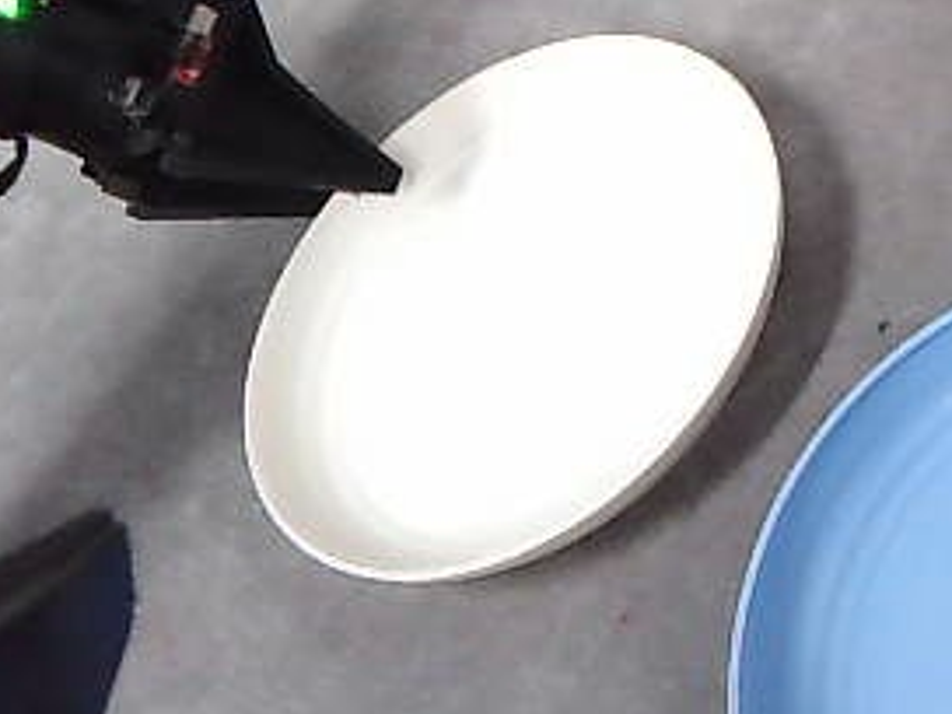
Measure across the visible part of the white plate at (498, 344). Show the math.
Physical size ≈ 19.4 cm
Opposite edges: (303, 548), (733, 78)
Size in the image = sqrt((733 - 303)^2 + (548 - 78)^2) = 637 px
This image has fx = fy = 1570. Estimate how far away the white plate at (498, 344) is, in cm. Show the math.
Depth = focal length * physical size / size in the image = 1570 * 19.4 / 637 = 47.8 cm
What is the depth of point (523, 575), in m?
0.46
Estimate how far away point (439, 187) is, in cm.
56.5
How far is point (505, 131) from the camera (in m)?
0.56
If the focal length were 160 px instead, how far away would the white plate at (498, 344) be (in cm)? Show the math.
Depth = focal length * physical size / size in the image = 160 * 19.4 / 637 = 4.9 cm
